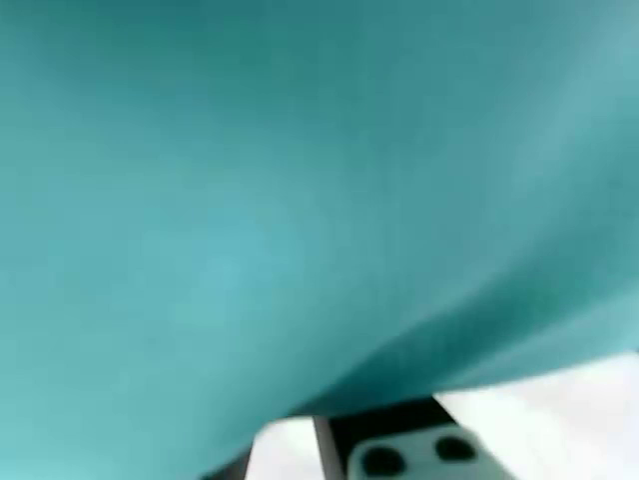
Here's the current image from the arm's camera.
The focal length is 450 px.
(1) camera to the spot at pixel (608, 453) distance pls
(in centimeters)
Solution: About 13.6cm.
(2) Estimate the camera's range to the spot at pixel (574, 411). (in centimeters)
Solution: About 13.2cm.
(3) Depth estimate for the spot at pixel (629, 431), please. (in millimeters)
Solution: Depth: 134mm.
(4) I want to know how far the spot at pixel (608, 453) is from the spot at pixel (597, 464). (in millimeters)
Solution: Around 5mm, point to point.
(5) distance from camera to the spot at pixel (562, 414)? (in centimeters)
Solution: I'd say 13.2cm.
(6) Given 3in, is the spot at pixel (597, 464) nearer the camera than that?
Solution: no
